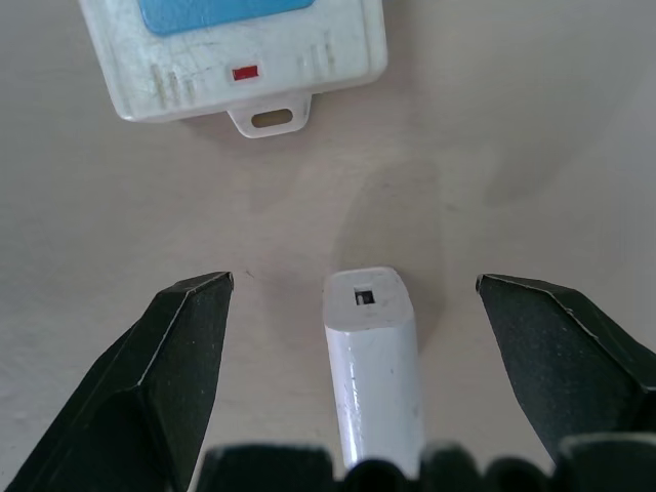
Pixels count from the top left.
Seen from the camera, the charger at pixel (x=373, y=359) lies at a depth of 99 mm.
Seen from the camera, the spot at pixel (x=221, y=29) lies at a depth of 80 mm.
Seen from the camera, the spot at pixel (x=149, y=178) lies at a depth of 116 mm.
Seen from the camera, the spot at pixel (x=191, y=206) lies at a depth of 120 mm.
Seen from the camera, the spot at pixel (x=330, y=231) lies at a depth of 126 mm.
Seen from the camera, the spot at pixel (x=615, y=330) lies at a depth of 68 mm.
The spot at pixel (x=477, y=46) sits 110 mm from the camera.
